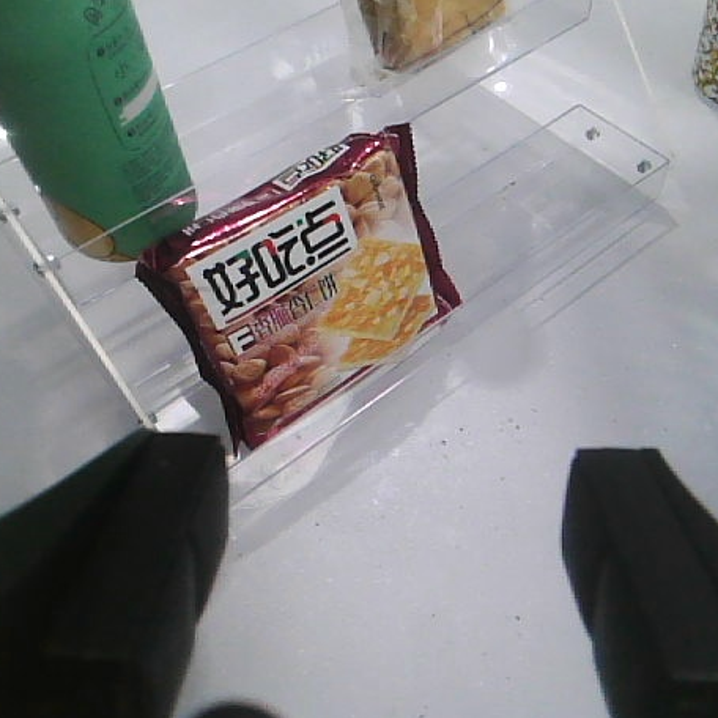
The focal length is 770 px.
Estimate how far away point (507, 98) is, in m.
0.584
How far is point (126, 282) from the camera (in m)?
0.487
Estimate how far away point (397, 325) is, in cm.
40.9
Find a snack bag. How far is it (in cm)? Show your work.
Location: (301, 287)
Endpoints: (193, 352), (424, 216)
Size in pixels = √((424 - 193)² + (352 - 216)²) = 268 px
Physical size ≈ 13.3 cm
Distance = focal length · physical size / size in pixels = 770 · 13.3 / 268 = 38.2 cm
